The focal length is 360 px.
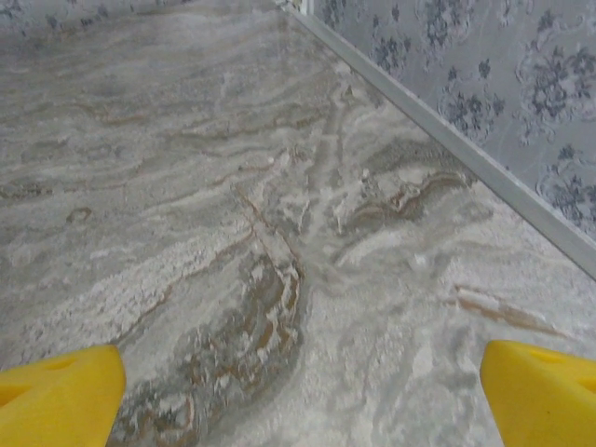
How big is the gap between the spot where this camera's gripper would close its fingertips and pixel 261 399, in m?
0.077

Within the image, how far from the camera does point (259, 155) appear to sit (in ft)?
0.817

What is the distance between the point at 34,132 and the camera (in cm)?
27.2

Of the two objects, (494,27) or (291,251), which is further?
(494,27)

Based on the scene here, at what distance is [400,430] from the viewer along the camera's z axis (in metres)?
0.148

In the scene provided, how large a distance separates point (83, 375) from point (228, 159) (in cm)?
18.6

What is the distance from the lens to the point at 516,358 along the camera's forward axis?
81 millimetres

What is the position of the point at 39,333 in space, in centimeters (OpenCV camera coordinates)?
(-12.7, 5.4, 17.7)

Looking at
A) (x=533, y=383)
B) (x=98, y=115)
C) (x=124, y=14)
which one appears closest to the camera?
(x=533, y=383)

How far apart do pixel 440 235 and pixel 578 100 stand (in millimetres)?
125

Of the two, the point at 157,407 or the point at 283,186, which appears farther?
the point at 283,186

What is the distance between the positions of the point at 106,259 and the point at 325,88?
20.6cm

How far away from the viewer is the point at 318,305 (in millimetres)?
182

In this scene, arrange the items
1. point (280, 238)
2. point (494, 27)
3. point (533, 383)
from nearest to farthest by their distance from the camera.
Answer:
point (533, 383) < point (280, 238) < point (494, 27)

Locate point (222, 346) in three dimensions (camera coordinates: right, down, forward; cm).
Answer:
(-3.6, 5.8, 17.1)

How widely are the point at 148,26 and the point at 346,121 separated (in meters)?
0.252

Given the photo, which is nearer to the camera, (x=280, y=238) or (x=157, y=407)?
(x=157, y=407)

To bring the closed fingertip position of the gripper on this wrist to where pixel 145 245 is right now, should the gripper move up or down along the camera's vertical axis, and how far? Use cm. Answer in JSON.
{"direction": "up", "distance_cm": 2.3}

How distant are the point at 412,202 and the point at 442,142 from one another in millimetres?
62

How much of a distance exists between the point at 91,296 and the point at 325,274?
123 mm

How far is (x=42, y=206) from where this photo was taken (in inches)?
8.94

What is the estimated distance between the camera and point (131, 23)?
1.239 ft

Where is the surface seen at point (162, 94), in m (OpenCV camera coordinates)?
(-0.112, -0.106, 0.297)

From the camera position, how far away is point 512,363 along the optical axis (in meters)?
0.082

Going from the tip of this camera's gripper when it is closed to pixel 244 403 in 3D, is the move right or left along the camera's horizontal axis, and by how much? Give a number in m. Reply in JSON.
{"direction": "left", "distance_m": 0.025}

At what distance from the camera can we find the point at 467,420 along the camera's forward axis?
0.149m

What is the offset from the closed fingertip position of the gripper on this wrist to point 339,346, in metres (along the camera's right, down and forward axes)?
(0.018, 0.022, 0.076)
